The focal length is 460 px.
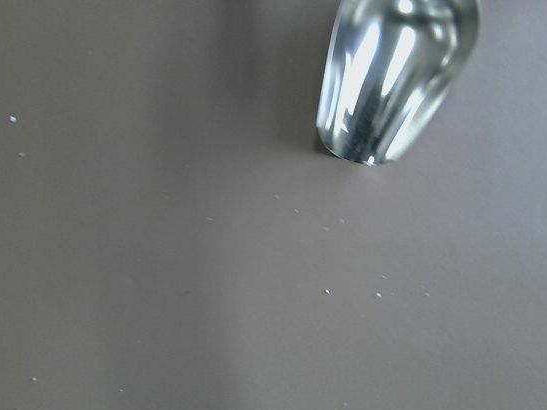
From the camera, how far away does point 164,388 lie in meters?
0.354

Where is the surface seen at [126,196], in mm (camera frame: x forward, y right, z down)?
(350, -111, -7)

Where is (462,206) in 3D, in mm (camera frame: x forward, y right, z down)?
(357, 145, 1)

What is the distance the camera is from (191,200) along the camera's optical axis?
0.352 meters

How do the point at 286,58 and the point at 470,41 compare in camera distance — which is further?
the point at 286,58

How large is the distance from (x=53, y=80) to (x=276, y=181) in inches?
7.31

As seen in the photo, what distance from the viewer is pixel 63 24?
34.7 cm

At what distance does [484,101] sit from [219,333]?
0.887ft

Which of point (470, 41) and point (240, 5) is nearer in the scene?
point (470, 41)

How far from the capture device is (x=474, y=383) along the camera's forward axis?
14.17 inches

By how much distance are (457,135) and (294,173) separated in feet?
0.424

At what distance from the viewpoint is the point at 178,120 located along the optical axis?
35.0 cm

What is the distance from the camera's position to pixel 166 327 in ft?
1.158

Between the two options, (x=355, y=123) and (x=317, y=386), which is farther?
(x=317, y=386)

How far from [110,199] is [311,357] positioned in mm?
194

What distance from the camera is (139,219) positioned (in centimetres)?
35.1

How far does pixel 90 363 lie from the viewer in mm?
352

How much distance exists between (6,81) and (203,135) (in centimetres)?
15.5

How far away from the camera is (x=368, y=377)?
0.358 m

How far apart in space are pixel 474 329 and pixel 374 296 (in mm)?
81

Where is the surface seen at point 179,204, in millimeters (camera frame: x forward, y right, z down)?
(351, -71, 0)
